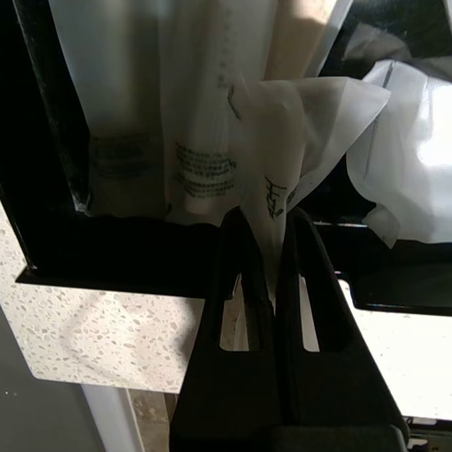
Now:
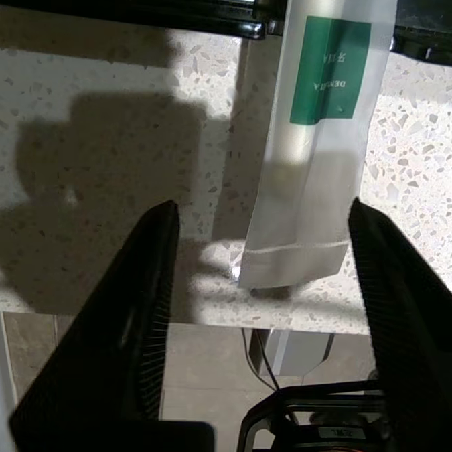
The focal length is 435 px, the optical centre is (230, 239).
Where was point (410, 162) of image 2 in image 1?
hidden
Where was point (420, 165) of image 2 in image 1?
hidden
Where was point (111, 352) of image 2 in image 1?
on the gripper
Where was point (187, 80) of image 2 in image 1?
hidden
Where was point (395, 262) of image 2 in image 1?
on the gripper
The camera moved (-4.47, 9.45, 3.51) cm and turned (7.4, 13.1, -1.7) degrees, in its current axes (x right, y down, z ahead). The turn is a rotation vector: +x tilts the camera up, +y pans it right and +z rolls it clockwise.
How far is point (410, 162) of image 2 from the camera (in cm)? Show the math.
In image 1: hidden, so can't triangulate
Estimated depth ~ 18.9 cm
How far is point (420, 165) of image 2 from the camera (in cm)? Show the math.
In image 1: hidden, so can't triangulate
Estimated depth ~ 19.0 cm
